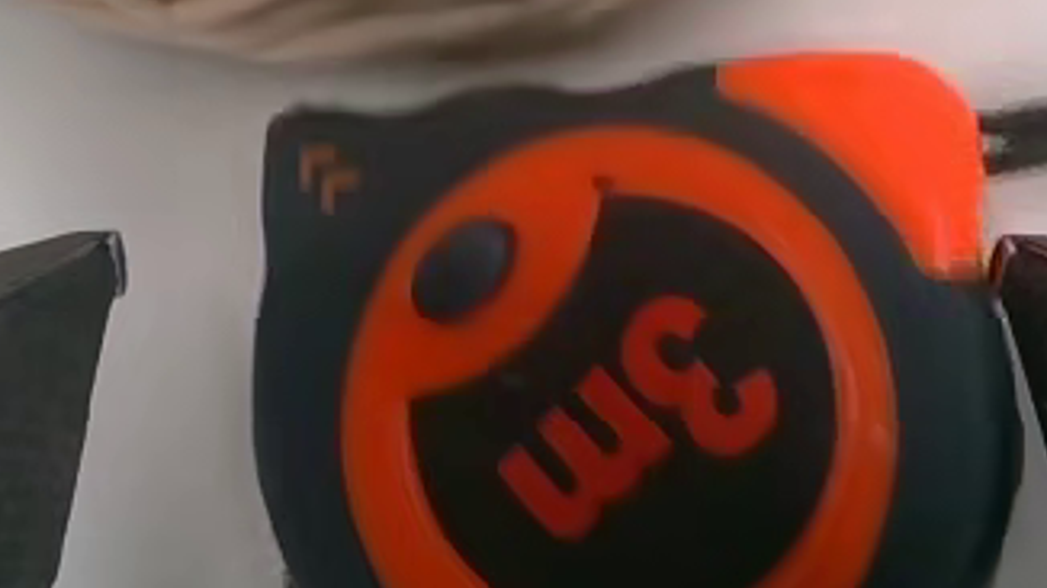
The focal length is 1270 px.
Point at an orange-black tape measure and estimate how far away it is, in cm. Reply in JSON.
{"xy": [640, 435], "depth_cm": 9.2}
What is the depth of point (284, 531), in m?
0.104
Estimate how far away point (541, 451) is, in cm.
9.4
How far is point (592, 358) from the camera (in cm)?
9.4
